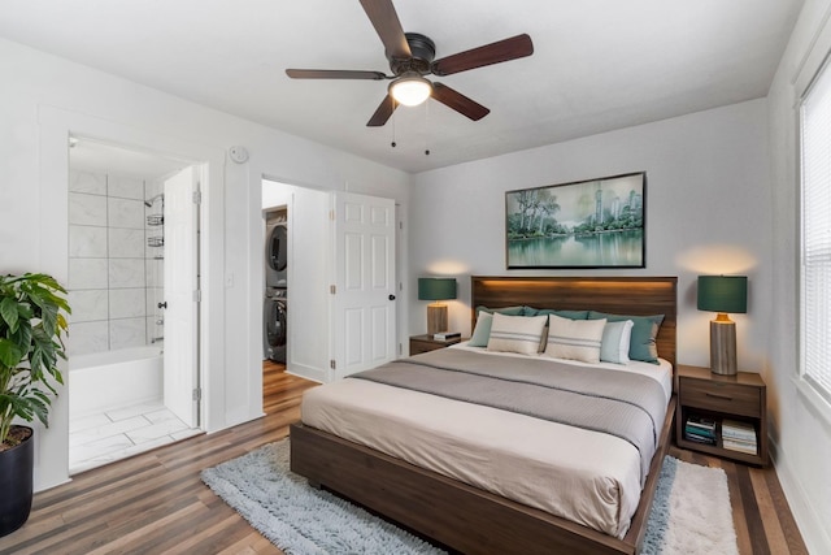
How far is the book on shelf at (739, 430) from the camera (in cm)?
268.9
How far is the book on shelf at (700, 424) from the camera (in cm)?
286.3
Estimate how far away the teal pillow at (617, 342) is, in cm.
302.0
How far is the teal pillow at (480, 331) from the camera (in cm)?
368.8
